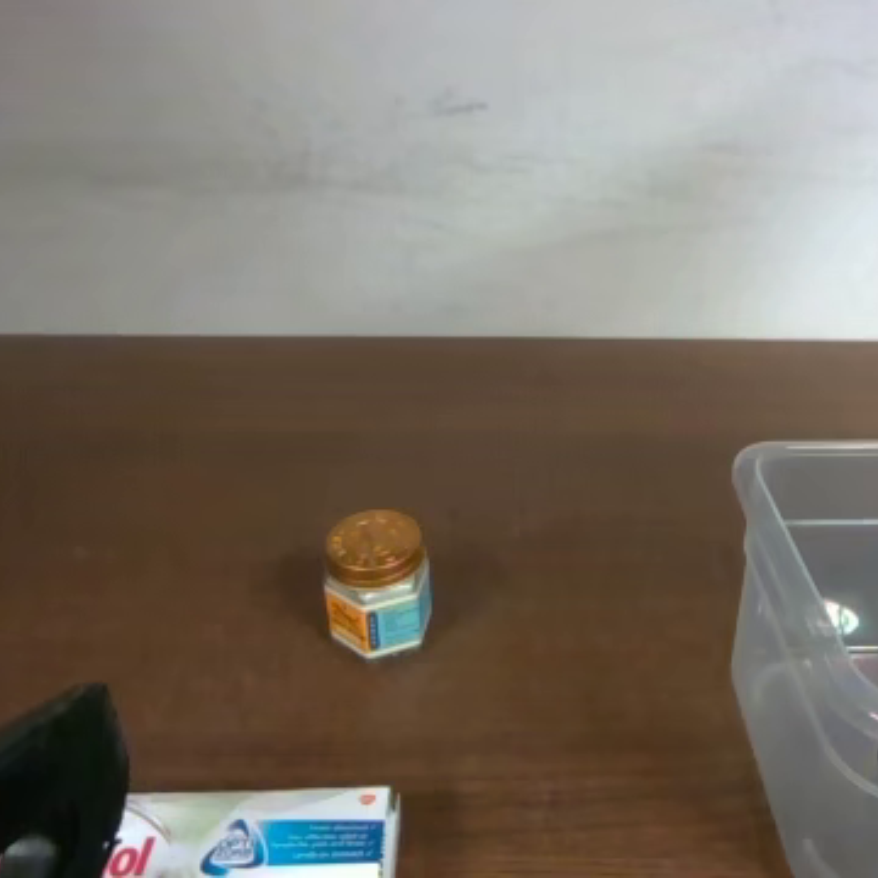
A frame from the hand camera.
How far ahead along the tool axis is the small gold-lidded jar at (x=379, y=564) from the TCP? Still 7.6 inches.
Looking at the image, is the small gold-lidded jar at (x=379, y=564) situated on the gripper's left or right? From what I can see, left.
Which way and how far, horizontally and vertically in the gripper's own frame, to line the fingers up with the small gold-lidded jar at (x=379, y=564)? Shift 2.2 inches left and 4.4 inches down.
